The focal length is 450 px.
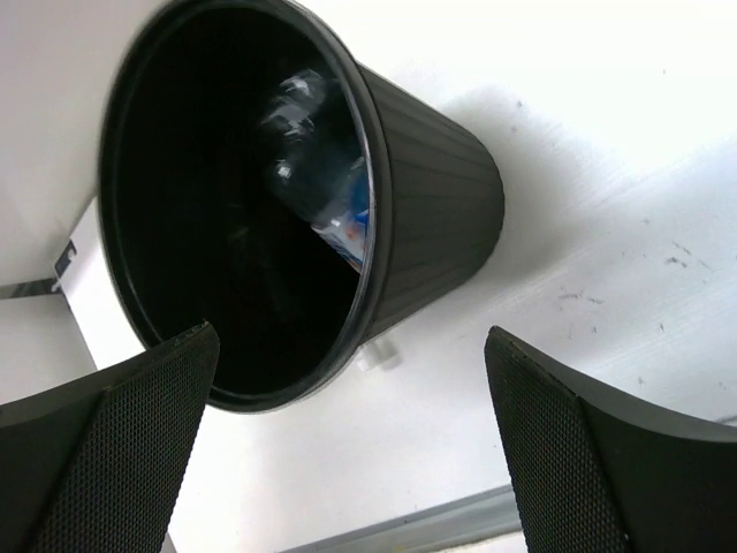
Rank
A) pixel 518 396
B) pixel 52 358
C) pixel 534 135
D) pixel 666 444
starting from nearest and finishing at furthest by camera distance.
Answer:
pixel 666 444, pixel 518 396, pixel 534 135, pixel 52 358

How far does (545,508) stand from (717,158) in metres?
0.35

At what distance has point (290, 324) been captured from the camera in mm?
379

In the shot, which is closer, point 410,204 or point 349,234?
point 410,204

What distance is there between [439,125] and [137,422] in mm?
283

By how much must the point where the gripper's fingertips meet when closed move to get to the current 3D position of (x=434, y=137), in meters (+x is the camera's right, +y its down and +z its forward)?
(0.048, -0.109, 0.136)

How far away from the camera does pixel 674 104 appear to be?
34.4 cm

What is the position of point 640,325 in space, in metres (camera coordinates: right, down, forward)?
(0.231, 0.036, 0.379)

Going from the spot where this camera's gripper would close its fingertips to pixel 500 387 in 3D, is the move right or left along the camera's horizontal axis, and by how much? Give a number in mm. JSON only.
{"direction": "right", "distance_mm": 45}

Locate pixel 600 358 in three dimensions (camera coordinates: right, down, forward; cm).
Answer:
(20.7, 6.7, 40.1)

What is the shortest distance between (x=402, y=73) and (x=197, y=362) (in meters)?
0.42

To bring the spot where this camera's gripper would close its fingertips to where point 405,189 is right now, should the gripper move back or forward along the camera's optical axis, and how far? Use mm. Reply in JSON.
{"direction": "forward", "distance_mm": 76}

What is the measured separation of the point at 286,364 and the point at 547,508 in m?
0.23

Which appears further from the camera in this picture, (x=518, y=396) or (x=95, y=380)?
(x=518, y=396)

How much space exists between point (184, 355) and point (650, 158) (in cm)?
38.2

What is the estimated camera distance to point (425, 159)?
0.841 ft

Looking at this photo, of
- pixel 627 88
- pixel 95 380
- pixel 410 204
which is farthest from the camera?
pixel 627 88

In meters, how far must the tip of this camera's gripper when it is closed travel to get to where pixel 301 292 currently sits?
0.27

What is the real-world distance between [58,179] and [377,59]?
1.961 ft

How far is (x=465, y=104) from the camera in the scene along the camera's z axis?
43.2 cm

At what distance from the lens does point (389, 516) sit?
561mm

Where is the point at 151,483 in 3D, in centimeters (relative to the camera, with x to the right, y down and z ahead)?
(-5.1, 4.7, 10.5)

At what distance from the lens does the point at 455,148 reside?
0.32 metres

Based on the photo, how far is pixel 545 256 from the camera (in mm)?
414

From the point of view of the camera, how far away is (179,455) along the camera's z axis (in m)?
0.12

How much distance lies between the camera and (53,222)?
2.773 feet
